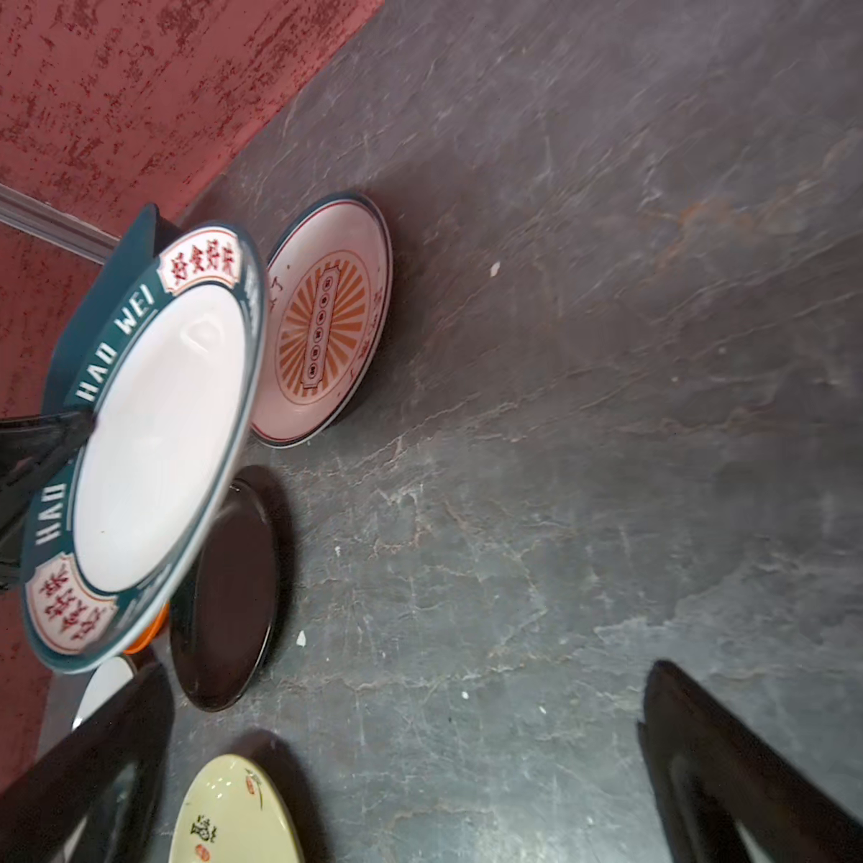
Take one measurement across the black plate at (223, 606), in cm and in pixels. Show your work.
Physical span ≈ 13.9 cm
Edges: (185, 692), (271, 523)
Apparent span = √((271 − 185)² + (692 − 523)²) = 190 px
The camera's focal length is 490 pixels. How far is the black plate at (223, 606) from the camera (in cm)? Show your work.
Distance = focal length × physical span / apparent span = 490 × 13.9 / 190 = 35.8 cm
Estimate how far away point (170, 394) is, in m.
0.229
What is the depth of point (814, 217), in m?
0.172
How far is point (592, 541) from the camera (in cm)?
20.0
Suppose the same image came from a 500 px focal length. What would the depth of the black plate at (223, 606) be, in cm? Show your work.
Distance = focal length × physical span / apparent span = 500 × 13.9 / 190 = 36.6 cm
